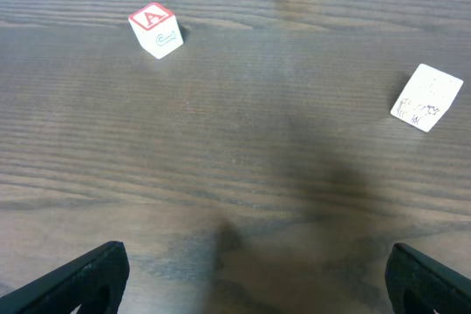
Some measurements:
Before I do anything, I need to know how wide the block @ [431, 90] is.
1.2in

